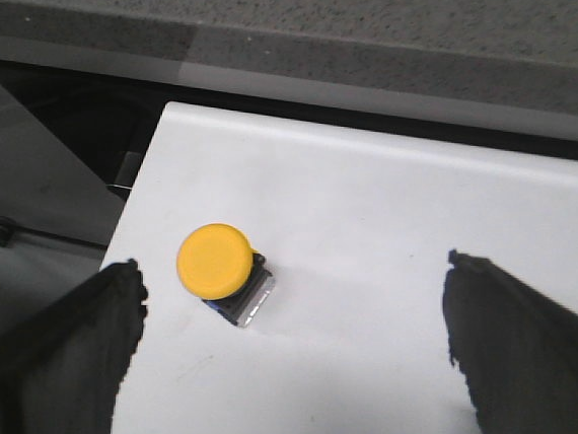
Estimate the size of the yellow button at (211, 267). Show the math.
True span ~ 3.7 cm
Endpoints: (199, 297), (229, 226)
Apparent span = sqrt((229 - 199)**2 + (297 - 226)**2) = 77 px
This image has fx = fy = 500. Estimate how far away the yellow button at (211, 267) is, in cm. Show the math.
Distance = focal length * true span / apparent span = 500 * 3.7 / 77 = 24.0 cm
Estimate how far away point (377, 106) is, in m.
0.34
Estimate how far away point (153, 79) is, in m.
0.38
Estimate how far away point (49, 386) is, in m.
0.07
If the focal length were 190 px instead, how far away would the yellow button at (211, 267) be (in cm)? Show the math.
Distance = focal length * true span / apparent span = 190 * 3.7 / 77 = 9.1 cm
